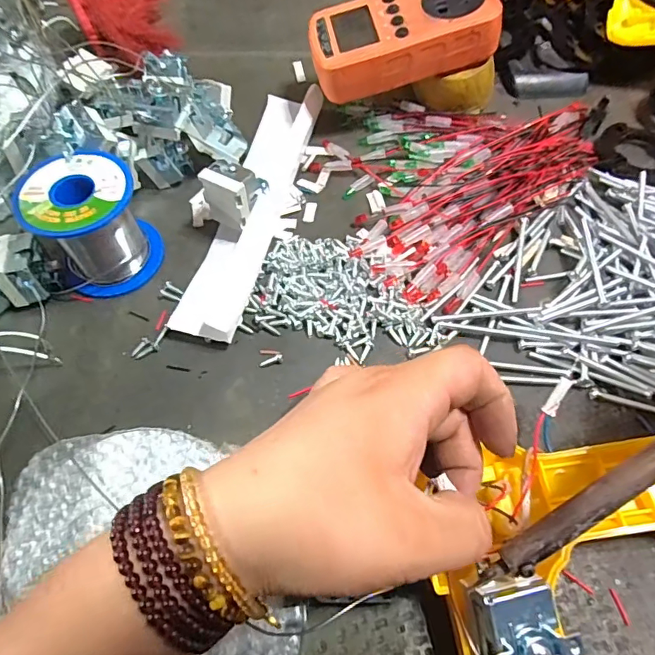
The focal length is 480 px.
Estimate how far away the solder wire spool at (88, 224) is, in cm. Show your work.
Opposite edges: (54, 157), (123, 295)
True span: about 9.7 cm
Apparent span = sqrt((123 - 54)^2 + (295 - 157)^2) = 154 px
Distance from the camera = focal length * true span / apparent span = 480 * 9.7 / 154 = 30.2 cm
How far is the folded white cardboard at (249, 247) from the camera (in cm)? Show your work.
Opposite edges: (312, 84), (198, 337)
True span: about 19.3 cm
Apparent span = sqrt((312 - 198)^2 + (337 - 84)^2) = 277 px
Distance from the camera = focal length * true span / apparent span = 480 * 19.3 / 277 = 33.4 cm
